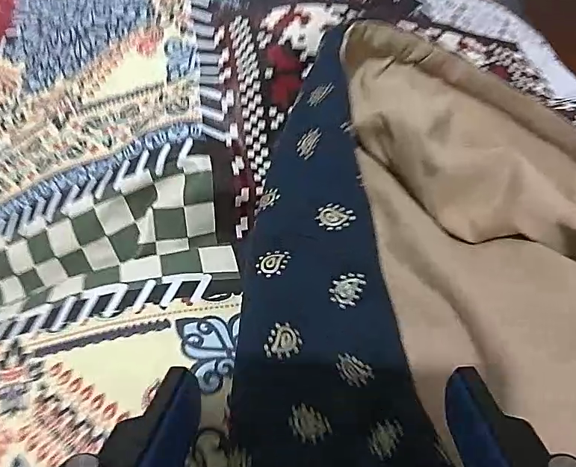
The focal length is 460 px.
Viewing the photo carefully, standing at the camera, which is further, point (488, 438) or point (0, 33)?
point (0, 33)

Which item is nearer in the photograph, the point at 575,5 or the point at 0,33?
the point at 0,33

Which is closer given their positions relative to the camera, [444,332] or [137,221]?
[444,332]

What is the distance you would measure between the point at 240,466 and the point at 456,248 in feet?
0.354

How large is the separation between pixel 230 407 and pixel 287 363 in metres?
0.021

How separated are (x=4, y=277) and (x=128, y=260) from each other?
7.7 centimetres

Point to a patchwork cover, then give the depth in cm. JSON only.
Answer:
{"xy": [21, 114], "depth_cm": 24.2}

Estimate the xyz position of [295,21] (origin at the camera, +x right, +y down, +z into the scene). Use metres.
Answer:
(0.002, -0.111, 0.223)

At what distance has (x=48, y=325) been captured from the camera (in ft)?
0.457

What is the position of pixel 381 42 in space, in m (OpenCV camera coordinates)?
(0.043, -0.092, 0.203)

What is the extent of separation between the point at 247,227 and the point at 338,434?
0.345 feet

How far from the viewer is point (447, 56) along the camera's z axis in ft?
0.701

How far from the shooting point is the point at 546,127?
0.202m

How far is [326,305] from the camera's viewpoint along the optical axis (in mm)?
128

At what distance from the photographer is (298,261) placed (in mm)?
135

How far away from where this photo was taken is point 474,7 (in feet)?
0.937

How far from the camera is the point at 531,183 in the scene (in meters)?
0.176

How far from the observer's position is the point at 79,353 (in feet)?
0.427
